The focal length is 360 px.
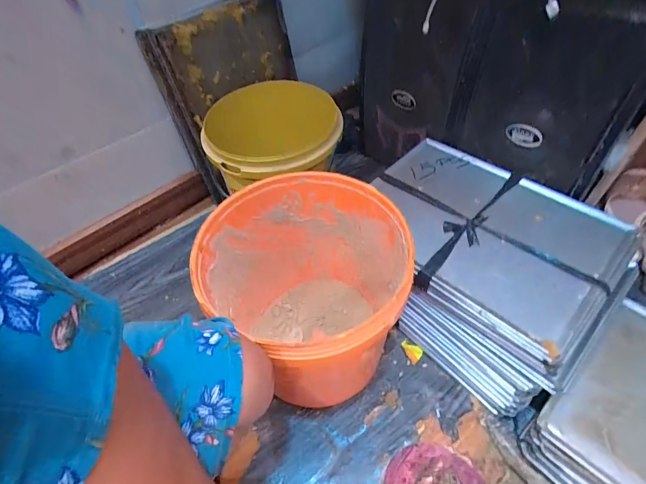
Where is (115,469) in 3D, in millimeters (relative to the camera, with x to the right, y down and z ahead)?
(-128, 140, 217)

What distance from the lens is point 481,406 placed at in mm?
631

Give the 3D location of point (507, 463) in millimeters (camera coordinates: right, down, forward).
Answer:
(294, 354, 569)

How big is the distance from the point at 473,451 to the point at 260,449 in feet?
1.188

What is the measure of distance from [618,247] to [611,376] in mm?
217

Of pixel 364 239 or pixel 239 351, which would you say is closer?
pixel 239 351

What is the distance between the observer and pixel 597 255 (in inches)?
24.42

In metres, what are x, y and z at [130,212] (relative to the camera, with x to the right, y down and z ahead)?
(-0.496, -0.074, 0.915)

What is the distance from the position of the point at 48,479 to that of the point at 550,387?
2.046 feet

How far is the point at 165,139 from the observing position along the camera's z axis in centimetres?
91.9

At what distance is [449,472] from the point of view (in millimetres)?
563

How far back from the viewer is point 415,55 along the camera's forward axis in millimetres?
786

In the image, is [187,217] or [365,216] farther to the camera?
[187,217]

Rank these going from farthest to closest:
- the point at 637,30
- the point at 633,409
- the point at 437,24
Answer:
the point at 437,24
the point at 633,409
the point at 637,30

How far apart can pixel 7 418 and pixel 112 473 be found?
9.9 centimetres

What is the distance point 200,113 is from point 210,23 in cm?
21.0

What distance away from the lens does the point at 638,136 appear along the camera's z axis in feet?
2.102

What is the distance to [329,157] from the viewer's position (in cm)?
68.6

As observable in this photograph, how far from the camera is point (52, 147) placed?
0.753 meters

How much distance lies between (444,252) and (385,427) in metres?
0.327

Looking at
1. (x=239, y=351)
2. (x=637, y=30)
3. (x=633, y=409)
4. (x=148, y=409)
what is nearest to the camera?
(x=148, y=409)

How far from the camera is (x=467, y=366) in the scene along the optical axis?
63.5 centimetres

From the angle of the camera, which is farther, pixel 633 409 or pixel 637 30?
pixel 633 409
